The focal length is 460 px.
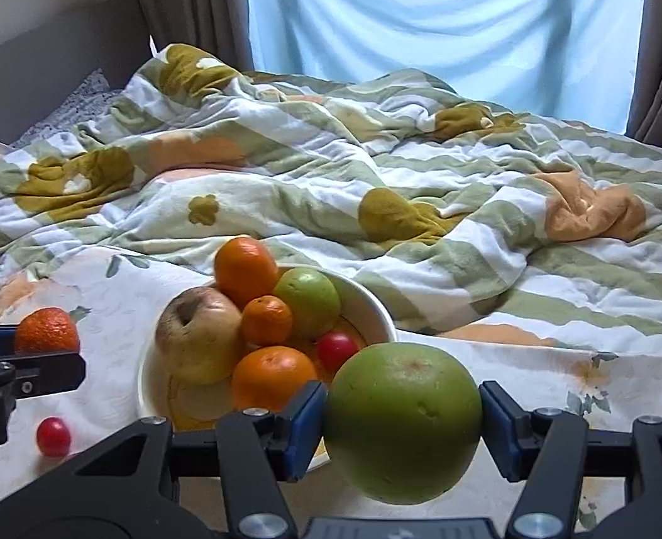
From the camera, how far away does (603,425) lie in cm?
27.6

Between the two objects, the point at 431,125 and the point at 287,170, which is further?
the point at 431,125

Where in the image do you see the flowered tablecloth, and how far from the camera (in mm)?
[121, 294], 446 mm

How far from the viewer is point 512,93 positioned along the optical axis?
4.261ft

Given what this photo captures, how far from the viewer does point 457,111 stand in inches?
42.17

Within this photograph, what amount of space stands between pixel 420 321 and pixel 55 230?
80.5 cm

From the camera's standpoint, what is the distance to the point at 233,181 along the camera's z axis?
859mm

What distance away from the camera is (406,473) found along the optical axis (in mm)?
111

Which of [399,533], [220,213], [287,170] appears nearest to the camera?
[399,533]

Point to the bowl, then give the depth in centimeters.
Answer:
(374, 301), 35.1 centimeters

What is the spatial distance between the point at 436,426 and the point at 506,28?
140.6cm

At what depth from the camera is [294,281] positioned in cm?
35.1

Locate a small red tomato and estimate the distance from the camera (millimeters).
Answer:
[55, 436], 298 millimeters

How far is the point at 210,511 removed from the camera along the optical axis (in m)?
0.26

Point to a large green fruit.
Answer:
(403, 423)

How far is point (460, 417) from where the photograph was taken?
112 millimetres

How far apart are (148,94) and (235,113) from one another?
0.35m

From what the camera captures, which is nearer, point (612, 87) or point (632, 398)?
point (632, 398)

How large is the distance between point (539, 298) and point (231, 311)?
0.48 m

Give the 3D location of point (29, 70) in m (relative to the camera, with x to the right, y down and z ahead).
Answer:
(-0.963, -0.607, 1.141)

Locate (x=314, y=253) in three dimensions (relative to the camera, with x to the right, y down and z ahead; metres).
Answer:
(-0.027, -0.026, 0.754)
